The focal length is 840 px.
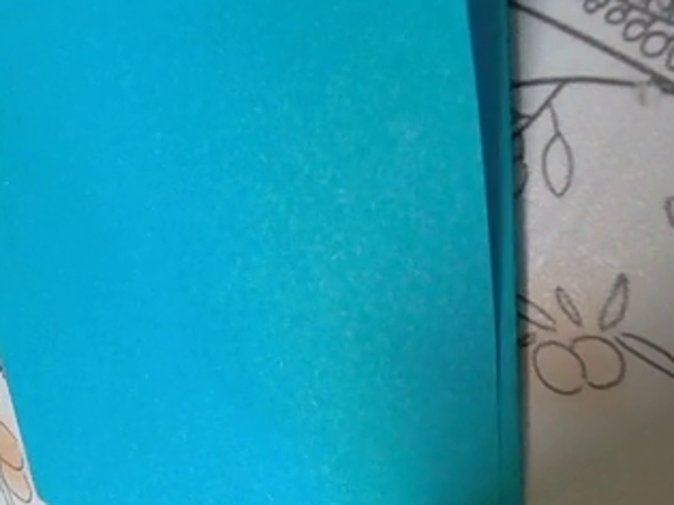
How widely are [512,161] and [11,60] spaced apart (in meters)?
0.071

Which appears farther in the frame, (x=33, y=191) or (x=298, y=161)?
(x=33, y=191)

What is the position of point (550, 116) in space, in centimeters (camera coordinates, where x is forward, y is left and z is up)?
(6.5, -1.7, 1.1)

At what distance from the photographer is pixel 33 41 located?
0.105m

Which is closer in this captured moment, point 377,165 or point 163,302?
point 377,165

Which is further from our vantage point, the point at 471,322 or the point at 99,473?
the point at 99,473

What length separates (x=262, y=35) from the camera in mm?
79

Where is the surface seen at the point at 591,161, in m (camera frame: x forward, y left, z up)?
(0.064, -0.020, 0.007)

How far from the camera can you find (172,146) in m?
0.094

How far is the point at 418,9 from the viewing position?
0.221ft

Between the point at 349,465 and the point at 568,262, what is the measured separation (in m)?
0.037

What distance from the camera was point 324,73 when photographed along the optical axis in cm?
7.6

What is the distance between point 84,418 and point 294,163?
0.069 m

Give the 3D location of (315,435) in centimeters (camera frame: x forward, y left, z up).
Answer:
(9.4, 0.2, -2.1)

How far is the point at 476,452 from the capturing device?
7.9 centimetres

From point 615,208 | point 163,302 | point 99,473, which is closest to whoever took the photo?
point 615,208

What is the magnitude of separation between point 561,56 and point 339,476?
53mm

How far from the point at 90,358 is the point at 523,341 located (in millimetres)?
71

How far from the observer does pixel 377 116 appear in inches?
2.90

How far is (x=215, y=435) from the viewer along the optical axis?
10.8cm

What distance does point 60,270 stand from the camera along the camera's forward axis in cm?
11.9

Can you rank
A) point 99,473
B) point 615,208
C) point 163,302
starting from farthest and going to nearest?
point 99,473 → point 163,302 → point 615,208

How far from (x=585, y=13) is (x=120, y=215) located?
6.4 centimetres
